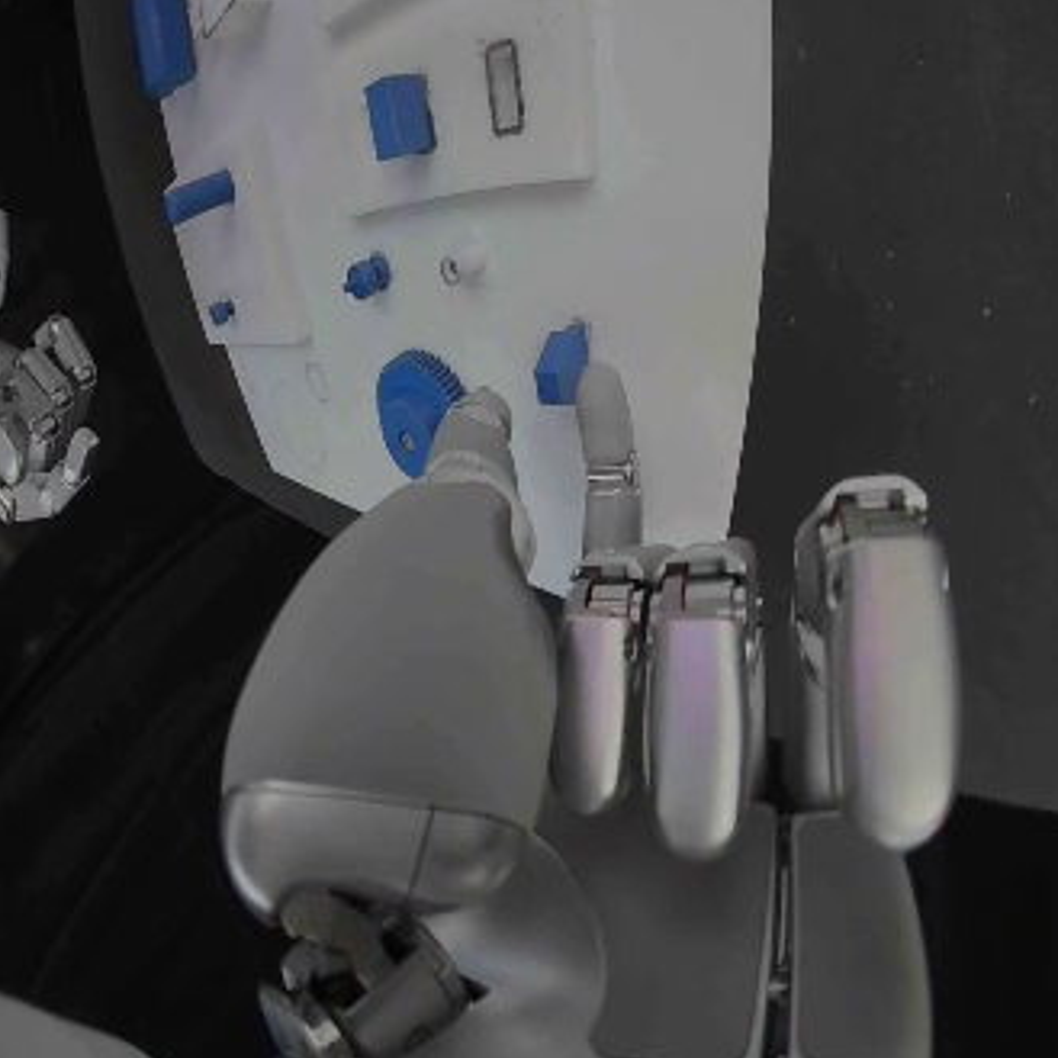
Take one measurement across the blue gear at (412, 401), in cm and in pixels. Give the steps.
Real span ~ 4.1 cm
Edges: (387, 449), (435, 358)
Apparent span = sqrt((435 - 387)**2 + (449 - 358)**2) = 103 px
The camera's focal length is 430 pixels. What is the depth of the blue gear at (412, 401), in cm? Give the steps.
Distance from the camera = focal length * real span / apparent span = 430 * 4.1 / 103 = 17.1 cm
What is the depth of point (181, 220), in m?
0.15
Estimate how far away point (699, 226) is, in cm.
11.2
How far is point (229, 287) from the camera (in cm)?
21.7
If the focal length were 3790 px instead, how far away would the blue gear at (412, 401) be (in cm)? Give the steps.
Distance from the camera = focal length * real span / apparent span = 3790 * 4.1 / 103 = 150.9 cm
